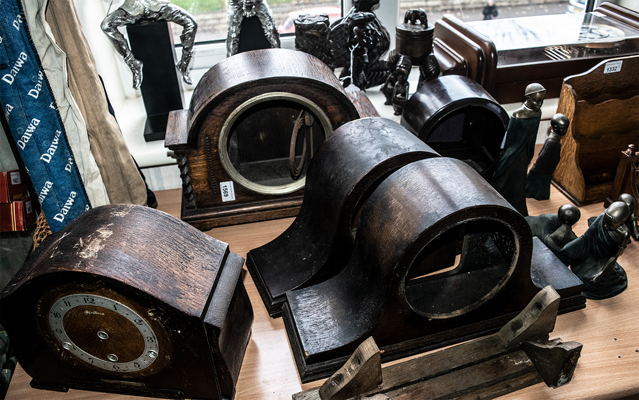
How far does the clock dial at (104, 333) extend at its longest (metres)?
I'd put the clock dial at (104, 333) at 0.143 metres.
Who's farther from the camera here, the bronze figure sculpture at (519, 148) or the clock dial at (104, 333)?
The bronze figure sculpture is further away.
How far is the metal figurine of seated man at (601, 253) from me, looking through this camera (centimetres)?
Roughly 106.3 centimetres from the viewpoint.
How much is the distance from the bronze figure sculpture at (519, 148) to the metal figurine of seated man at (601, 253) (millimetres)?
Around 206 millimetres.
